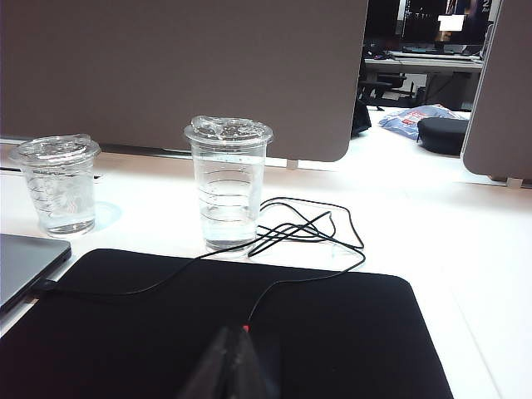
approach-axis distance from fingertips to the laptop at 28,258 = 23.3 cm.
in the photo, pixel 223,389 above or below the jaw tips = Below.
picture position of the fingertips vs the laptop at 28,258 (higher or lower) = Lower.
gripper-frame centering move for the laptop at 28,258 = Left by 24.5 cm, down by 17.5 cm.
